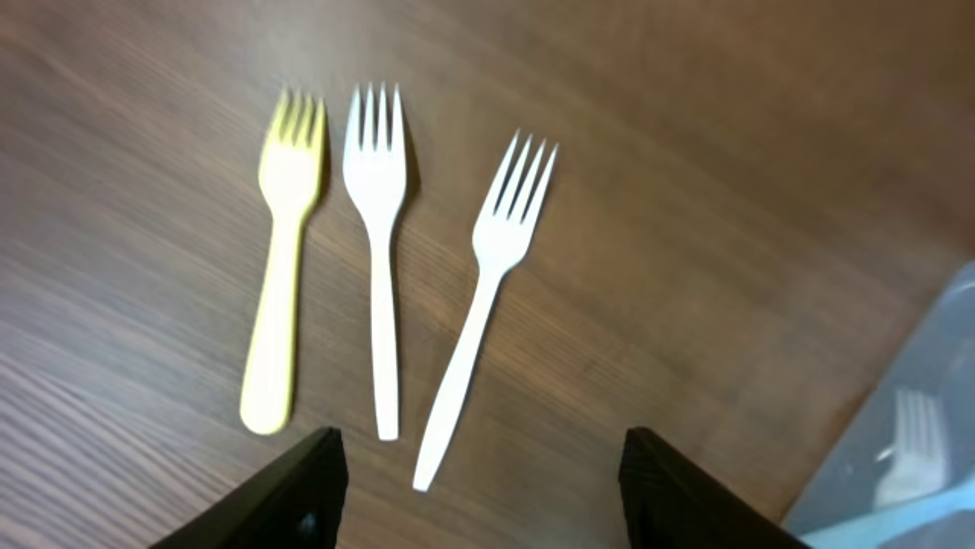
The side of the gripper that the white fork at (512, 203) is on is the right.
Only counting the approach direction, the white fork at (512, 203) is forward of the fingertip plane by 156 millimeters.
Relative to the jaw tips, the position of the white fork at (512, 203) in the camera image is higher.
